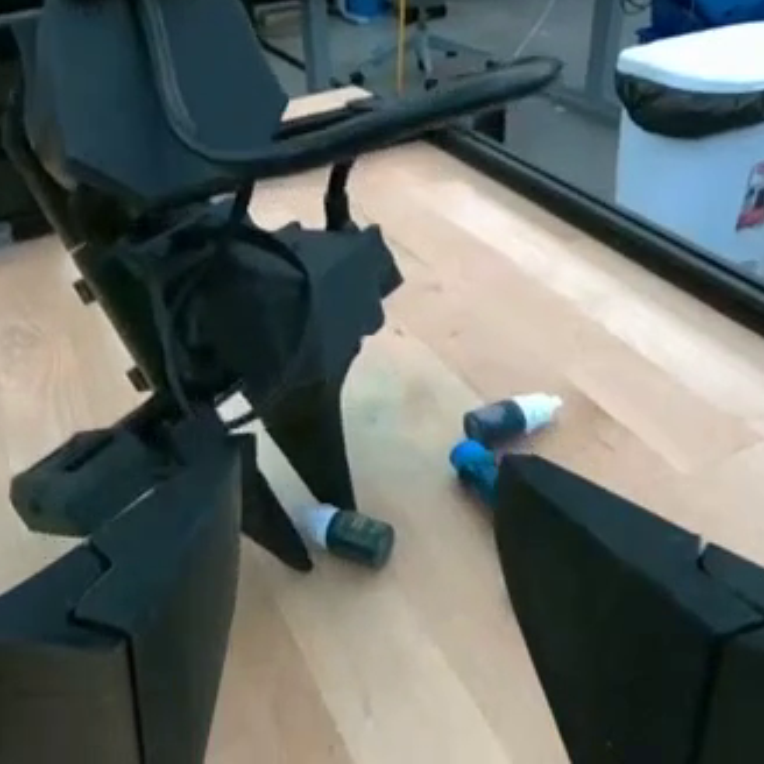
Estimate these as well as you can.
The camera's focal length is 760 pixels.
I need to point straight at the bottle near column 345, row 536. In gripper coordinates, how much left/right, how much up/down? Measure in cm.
To line the gripper up with the bottle near column 345, row 536 in its own frame, it should move 1.0 centimeters right and 12.4 centimeters down.
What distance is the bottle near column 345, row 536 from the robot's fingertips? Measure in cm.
Measured from the fingertips, the bottle near column 345, row 536 is 20.7 centimeters away.
